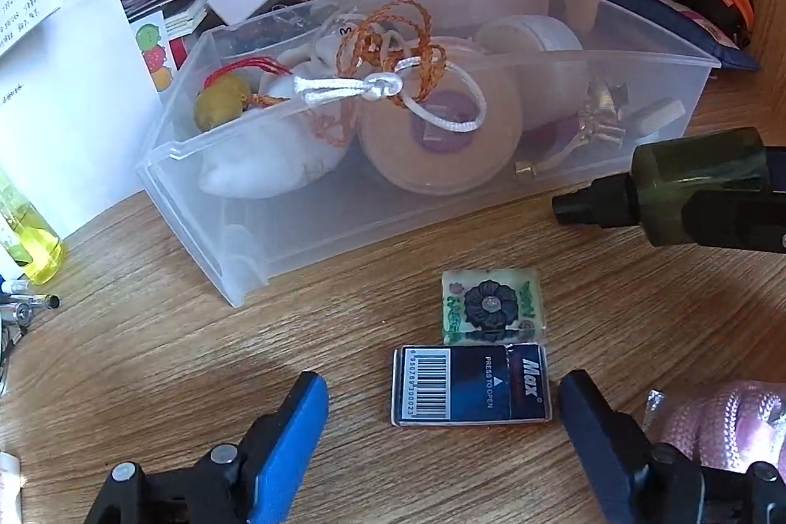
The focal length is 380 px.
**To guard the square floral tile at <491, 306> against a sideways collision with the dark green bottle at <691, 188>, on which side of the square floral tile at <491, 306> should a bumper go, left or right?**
right

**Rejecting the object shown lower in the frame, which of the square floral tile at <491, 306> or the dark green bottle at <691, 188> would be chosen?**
the dark green bottle

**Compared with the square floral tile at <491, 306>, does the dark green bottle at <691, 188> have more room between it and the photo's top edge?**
no

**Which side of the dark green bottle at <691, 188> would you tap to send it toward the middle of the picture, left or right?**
right

